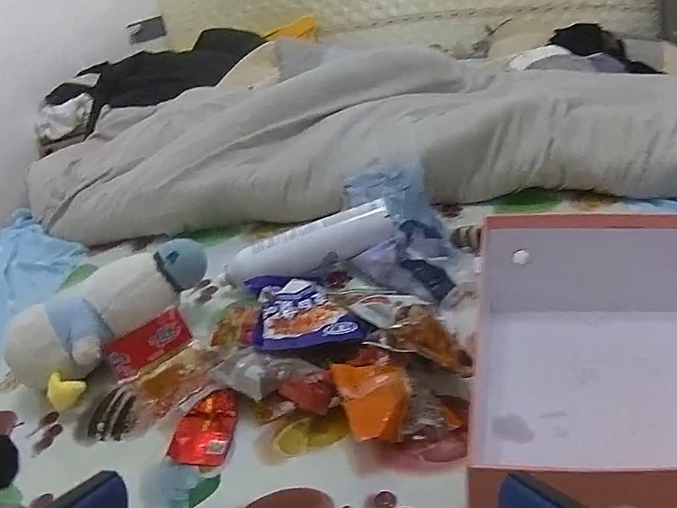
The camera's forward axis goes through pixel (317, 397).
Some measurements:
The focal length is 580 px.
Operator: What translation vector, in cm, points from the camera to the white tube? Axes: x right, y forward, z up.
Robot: -1.4, 70.9, 10.6
